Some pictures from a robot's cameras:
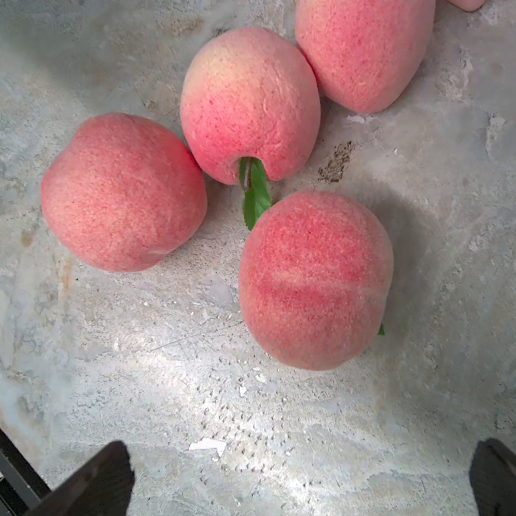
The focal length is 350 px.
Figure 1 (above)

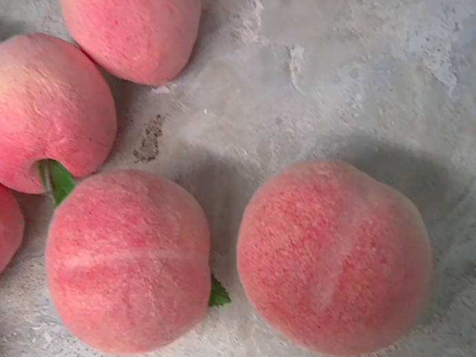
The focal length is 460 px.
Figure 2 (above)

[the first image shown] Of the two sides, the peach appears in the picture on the left.
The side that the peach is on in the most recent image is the right.
